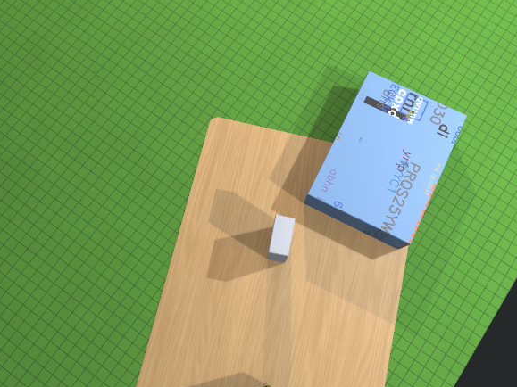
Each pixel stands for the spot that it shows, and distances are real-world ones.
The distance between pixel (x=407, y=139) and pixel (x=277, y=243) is 8.3 inches.
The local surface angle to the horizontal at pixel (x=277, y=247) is 0°.
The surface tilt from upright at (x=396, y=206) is 90°.
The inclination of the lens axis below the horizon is 76°.
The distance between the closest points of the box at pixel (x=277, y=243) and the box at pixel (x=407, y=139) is 1.5 inches.
